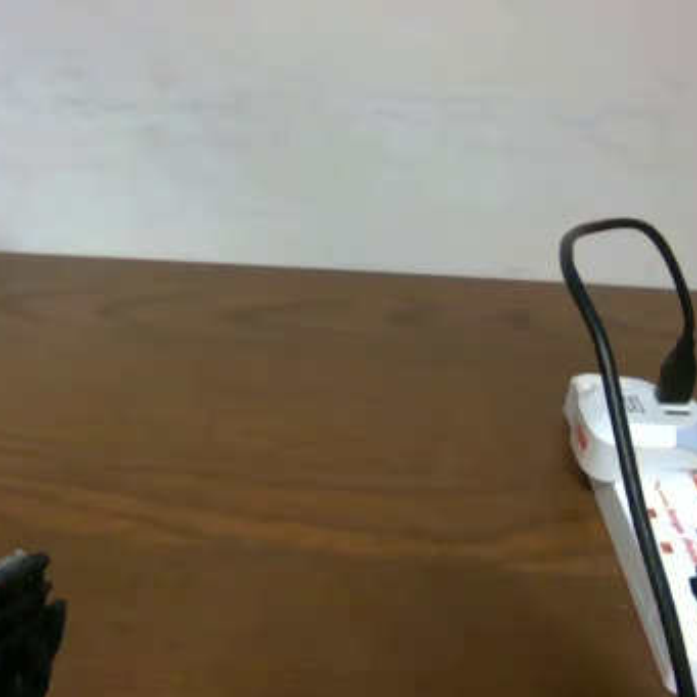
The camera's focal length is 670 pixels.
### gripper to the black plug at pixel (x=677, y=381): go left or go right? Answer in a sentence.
With the gripper as reference, the black plug at pixel (x=677, y=381) sits to the right.

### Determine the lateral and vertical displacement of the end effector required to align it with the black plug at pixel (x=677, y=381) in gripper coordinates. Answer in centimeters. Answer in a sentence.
The sideways and vertical offset from the gripper's axis to the black plug at pixel (x=677, y=381) is 16 cm to the right and 8 cm down.

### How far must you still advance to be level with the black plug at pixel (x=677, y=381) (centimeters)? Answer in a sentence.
The along-axis distance from the fingertips to the black plug at pixel (x=677, y=381) works out to 23 cm.

